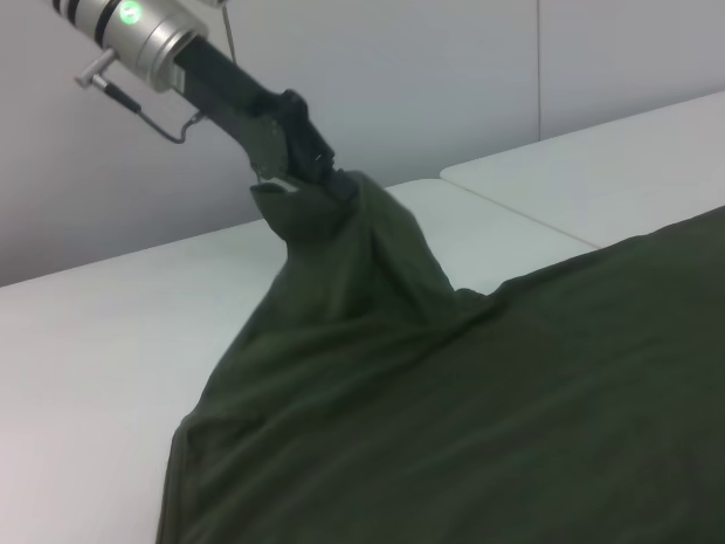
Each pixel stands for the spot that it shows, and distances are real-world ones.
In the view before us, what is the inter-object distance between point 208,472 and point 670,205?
50.8 centimetres

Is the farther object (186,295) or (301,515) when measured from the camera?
(186,295)

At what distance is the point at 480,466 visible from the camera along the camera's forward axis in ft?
1.248

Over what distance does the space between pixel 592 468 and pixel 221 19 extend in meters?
0.615

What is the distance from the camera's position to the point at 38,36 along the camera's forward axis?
0.715 metres

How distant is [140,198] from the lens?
0.807 m

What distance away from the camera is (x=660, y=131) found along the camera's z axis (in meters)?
0.913

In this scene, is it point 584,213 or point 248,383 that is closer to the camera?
point 248,383

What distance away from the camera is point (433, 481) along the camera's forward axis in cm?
37.5

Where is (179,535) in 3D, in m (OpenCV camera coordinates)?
(-0.094, 0.135, 0.366)

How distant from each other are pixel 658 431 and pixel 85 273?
571mm

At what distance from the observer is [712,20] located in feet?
3.320

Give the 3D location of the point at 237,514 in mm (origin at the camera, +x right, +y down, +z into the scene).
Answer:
(-65, 126, 372)

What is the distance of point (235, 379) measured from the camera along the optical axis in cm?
48.5

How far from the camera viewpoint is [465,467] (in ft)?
1.250

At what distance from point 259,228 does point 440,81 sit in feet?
0.999

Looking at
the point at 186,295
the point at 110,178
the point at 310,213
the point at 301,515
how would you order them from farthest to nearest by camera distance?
the point at 110,178 → the point at 186,295 → the point at 310,213 → the point at 301,515

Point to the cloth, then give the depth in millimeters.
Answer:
[456,404], 433 millimeters
